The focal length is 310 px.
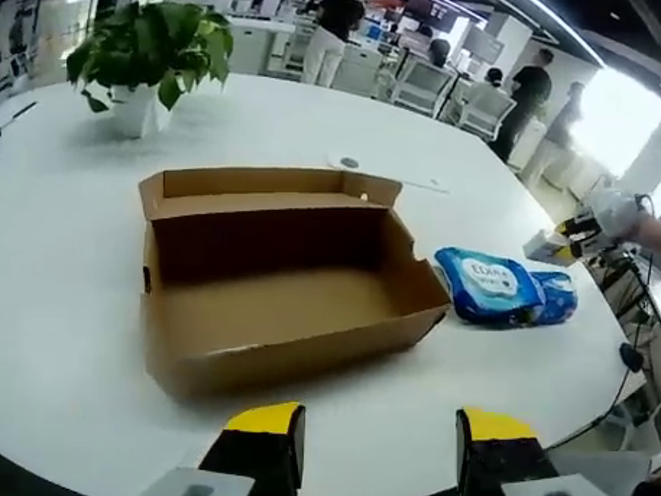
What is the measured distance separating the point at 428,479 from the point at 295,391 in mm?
166

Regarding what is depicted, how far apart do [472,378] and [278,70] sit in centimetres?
319.6

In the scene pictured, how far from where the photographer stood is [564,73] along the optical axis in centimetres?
333.2

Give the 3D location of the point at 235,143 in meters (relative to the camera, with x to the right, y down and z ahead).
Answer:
(-0.201, -0.213, 0.582)

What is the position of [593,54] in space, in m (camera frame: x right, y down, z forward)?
(3.761, -3.144, 2.589)

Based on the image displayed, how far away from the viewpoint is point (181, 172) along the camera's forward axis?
40.4cm

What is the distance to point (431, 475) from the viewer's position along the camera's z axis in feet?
0.77

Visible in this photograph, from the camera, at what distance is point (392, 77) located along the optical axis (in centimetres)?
266.0

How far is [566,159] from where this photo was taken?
3.23m

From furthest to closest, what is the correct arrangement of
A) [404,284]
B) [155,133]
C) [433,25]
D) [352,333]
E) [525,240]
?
[433,25] → [525,240] → [155,133] → [404,284] → [352,333]

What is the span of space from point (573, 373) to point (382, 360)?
36.3cm

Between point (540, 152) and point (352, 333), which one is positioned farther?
point (540, 152)

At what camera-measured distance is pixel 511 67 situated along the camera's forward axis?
408.5cm

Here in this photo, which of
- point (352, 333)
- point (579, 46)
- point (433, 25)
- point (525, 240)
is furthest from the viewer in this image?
point (579, 46)

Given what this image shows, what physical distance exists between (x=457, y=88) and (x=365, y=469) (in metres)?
3.52

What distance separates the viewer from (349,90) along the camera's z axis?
9.170 ft

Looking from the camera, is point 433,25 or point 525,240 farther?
point 433,25

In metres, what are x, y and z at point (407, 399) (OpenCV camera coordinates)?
(0.080, 0.166, 0.297)

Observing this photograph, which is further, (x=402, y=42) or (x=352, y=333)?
(x=402, y=42)

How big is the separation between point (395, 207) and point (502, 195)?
0.44 metres

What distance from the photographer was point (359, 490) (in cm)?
21.6

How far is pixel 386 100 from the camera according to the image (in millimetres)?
2657

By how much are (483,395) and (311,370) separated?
0.22 metres
